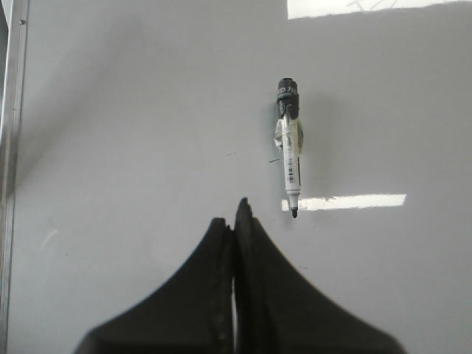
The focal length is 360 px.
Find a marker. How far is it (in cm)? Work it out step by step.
Location: (291, 155)
Edges: (288, 78), (288, 207)
Size in pixels = 207 - 78 = 129 px
Physical size ≈ 12.9 cm
Depth = focal length × physical size / size in pixels = 360 × 12.9 / 129 = 36.0 cm
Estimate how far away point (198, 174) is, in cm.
37.7
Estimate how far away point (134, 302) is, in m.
0.355
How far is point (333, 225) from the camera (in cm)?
35.7
